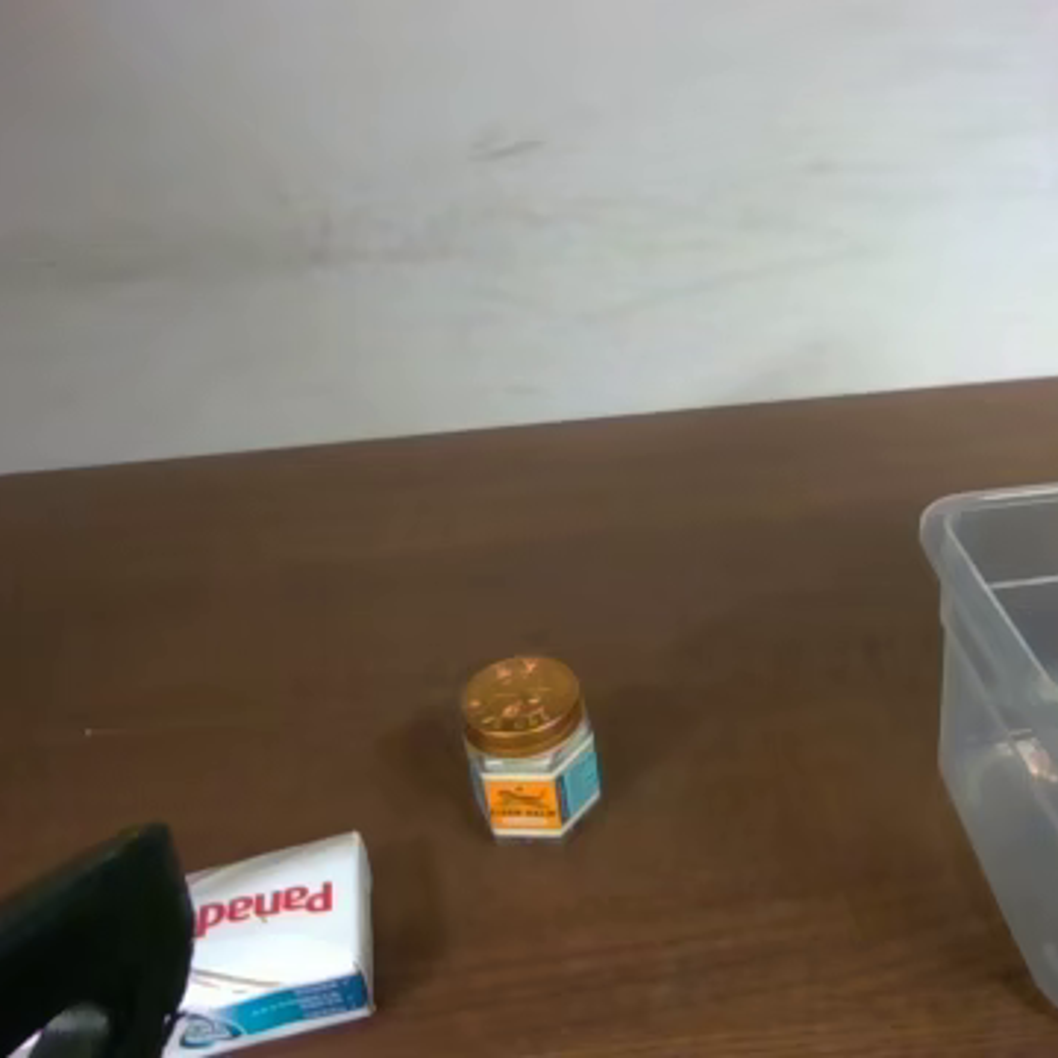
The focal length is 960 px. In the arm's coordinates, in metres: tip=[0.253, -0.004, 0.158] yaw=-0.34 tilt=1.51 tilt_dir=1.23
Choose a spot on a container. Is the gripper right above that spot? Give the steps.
Container: pixel (521, 703)
Where the gripper would land: below the picture
Gap right in the picture ≈ -0.050 m
Gap up in the picture ≈ 0.171 m
Picture right, in the arm's axes = (cos(yaw), sin(yaw)) = (cos(-0.34), sin(-0.34)) = (0.943, -0.333)
Picture up, in the arm's axes = (-sin(yaw), cos(yaw)) = (0.333, 0.943)
Move = gap right × picture right + gap up × picture up = -0.050 × (0.943, -0.333) + 0.171 × (0.333, 0.943) = (0.010, 0.178) m
Goal = tip + move = (0.253, -0.004) + (0.010, 0.178) = (0.263, 0.174) m
Length of the move = √(0.010² + 0.178²) = 0.178 m
Lined up (within 0.02 m)? 0.178 ≥ 0.02, so no
